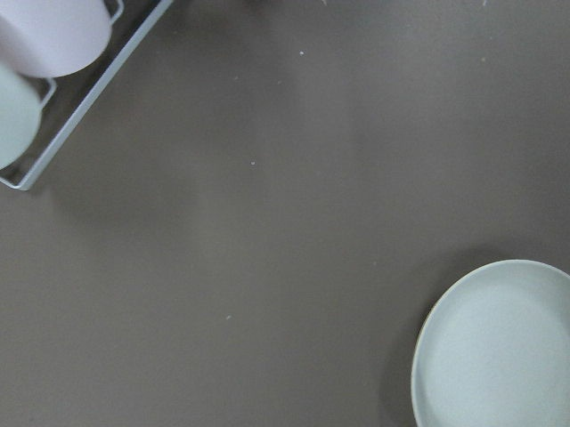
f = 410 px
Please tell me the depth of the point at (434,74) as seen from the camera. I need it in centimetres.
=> 39.1cm.
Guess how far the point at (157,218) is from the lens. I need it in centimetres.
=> 34.3cm.
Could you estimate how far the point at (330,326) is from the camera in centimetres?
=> 35.7cm.
